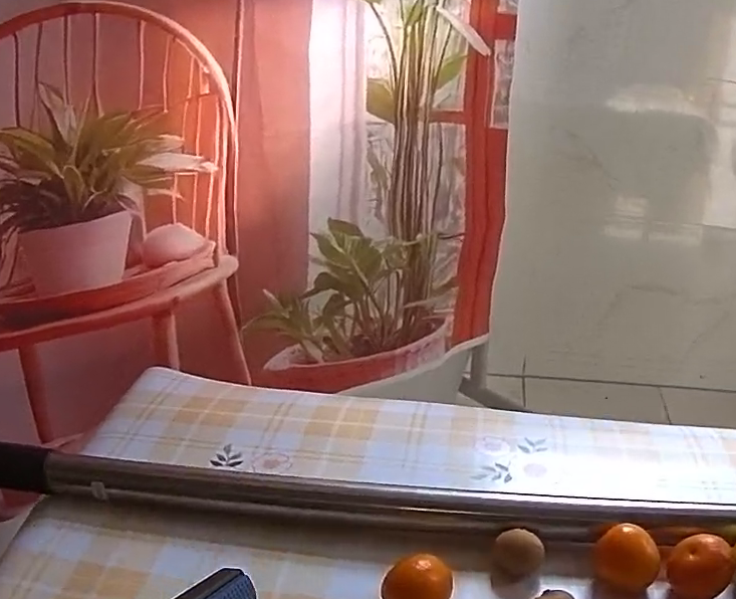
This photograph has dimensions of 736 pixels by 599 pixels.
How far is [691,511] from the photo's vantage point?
1.334ft

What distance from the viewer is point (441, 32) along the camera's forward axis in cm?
107.0

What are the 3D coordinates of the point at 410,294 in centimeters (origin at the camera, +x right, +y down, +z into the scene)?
(6.6, -0.7, 119.4)

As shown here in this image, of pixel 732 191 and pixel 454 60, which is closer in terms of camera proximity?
pixel 454 60

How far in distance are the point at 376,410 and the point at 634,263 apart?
3.419ft

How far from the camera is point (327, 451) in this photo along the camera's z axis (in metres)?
0.523

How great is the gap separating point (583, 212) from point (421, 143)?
468 millimetres

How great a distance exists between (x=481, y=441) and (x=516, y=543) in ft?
0.460

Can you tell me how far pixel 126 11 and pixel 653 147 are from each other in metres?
1.008

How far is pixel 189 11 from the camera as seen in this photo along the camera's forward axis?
83.7 cm

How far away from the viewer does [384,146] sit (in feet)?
3.539

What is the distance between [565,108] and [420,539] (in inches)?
43.88

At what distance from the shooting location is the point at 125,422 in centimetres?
56.3

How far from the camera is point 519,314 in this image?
1.534 meters

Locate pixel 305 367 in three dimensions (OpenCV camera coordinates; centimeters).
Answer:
(-9.4, 10.0, 112.3)

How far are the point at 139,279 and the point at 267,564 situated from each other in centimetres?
57.0

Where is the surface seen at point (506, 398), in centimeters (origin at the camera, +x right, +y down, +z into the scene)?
(27.3, 19.5, 146.6)

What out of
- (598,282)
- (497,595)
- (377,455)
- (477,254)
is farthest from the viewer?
(598,282)

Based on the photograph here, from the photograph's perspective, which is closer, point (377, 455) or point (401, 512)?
point (401, 512)

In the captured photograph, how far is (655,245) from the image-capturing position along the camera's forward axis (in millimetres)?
1441

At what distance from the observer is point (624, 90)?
52.71 inches

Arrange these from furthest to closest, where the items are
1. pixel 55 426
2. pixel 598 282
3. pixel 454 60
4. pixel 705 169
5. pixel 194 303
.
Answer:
pixel 598 282, pixel 705 169, pixel 454 60, pixel 194 303, pixel 55 426
